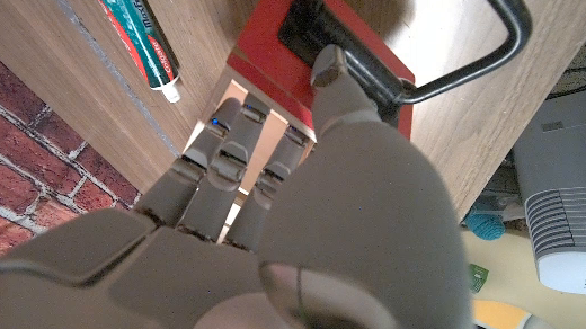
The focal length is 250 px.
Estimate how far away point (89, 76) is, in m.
0.372
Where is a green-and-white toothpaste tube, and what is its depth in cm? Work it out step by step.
Pixel: (125, 20)
Endpoints: (123, 40), (152, 24)
Apparent size = sqrt((152 - 123)^2 + (40 - 24)^2) = 33 px
Physical size: about 3.4 cm
Distance = focal length * physical size / apparent size = 250 * 3.4 / 33 = 25.8 cm
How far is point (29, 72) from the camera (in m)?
0.420
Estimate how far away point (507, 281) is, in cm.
133.5
